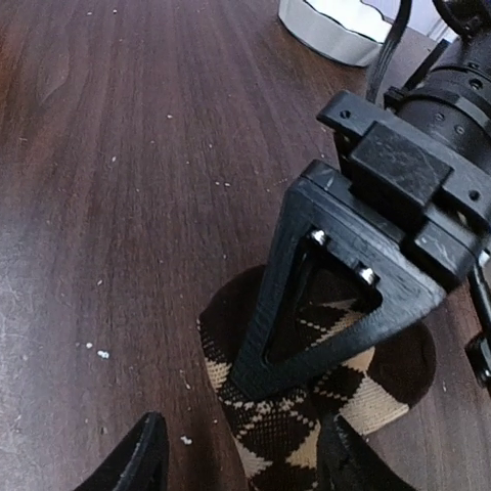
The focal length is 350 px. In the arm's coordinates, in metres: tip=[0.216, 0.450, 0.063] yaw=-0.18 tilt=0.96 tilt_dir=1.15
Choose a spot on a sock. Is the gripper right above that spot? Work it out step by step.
Sock: pixel (372, 389)
Where the gripper would land: (204, 426)
Gap right in the image ≈ 0.081 m
Gap up in the image ≈ 0.014 m
Image right, in the arm's axes = (cos(yaw), sin(yaw)) = (cos(-0.18), sin(-0.18)) = (0.984, -0.179)
Image up, in the arm's axes = (-sin(yaw), cos(yaw)) = (0.179, 0.984)
Move = gap right · image right + gap up · image up = 0.081 · (0.984, -0.179) + 0.014 · (0.179, 0.984) = (0.082, -0.001) m
New position = tip + move = (0.216, 0.450) + (0.082, -0.001) = (0.298, 0.449) m
Distance to move = √(0.082² + (-0.001)²) = 0.082 m
Lined up (within 0.02 m)? 0.082 ≥ 0.02, so no
